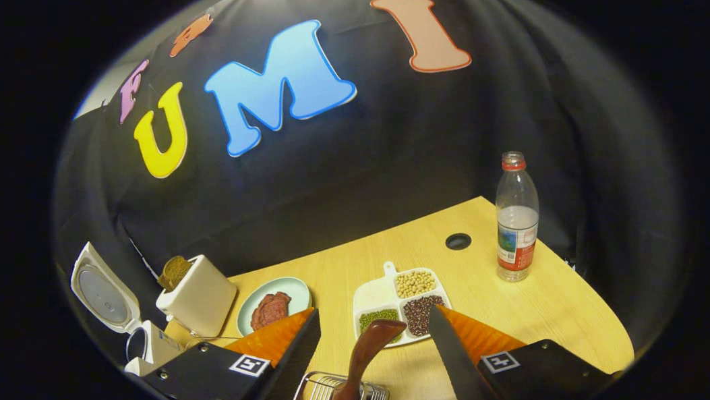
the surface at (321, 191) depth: 17.9 inches.
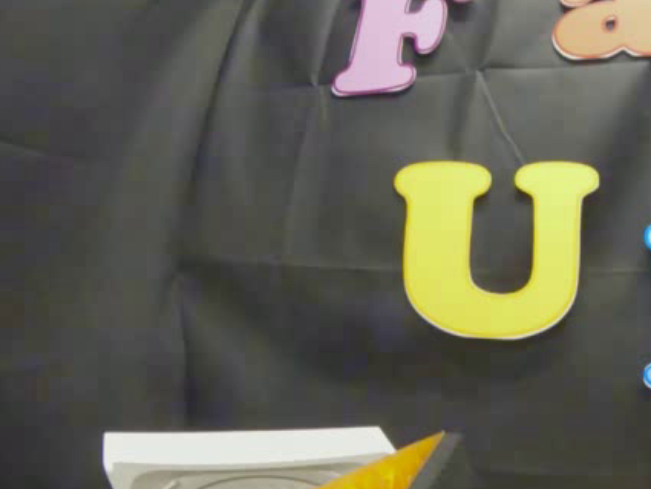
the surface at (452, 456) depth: 5.2 inches.
